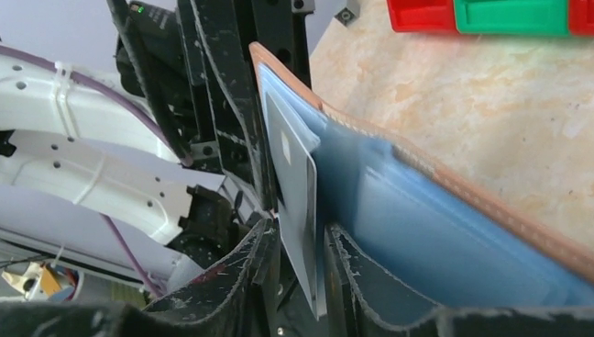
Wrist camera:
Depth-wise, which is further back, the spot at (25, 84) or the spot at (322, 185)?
the spot at (25, 84)

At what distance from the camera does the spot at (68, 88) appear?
33.8 cm

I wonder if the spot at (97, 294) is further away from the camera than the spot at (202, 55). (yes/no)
yes

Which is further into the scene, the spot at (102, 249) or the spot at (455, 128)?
the spot at (102, 249)

